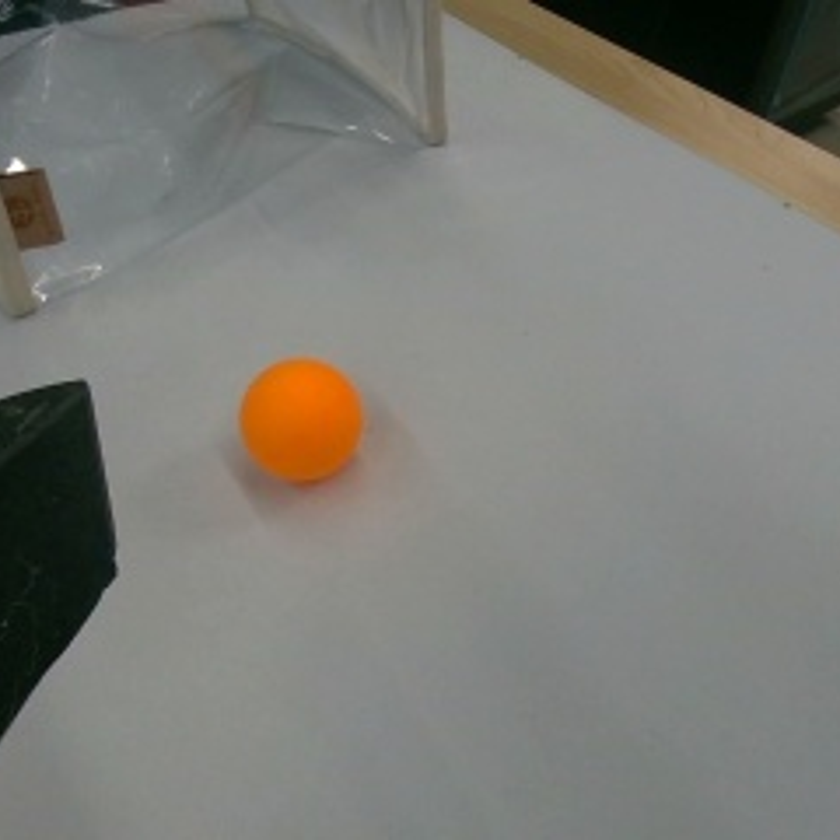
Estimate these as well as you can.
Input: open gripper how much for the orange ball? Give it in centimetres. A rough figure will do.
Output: 4 centimetres.
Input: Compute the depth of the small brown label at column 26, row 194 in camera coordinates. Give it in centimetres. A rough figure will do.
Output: 28 centimetres.
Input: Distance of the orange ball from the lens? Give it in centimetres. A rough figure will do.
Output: 24 centimetres.
